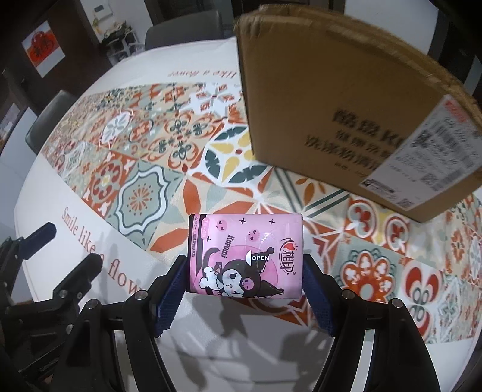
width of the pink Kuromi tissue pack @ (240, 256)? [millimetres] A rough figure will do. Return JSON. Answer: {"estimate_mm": 48}
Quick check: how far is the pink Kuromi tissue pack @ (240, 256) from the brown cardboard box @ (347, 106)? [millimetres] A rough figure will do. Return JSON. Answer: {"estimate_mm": 115}
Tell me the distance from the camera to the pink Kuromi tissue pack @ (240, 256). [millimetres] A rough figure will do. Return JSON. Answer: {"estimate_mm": 102}
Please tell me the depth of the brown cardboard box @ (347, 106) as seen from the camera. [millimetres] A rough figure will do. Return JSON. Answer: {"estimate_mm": 93}
